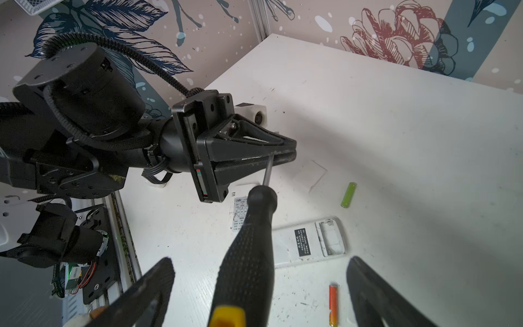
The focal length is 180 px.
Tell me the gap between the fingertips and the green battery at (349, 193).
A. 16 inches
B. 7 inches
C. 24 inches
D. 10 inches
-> D. 10 inches
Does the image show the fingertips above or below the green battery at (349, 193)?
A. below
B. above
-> A. below
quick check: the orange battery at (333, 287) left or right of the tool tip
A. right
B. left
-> A. right
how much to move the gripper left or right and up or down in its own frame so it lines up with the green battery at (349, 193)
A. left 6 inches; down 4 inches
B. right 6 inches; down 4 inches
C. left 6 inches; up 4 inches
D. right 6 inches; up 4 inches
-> B. right 6 inches; down 4 inches
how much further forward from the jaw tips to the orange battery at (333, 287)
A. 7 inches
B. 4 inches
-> B. 4 inches
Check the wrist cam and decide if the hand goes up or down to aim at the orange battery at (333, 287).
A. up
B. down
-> B. down
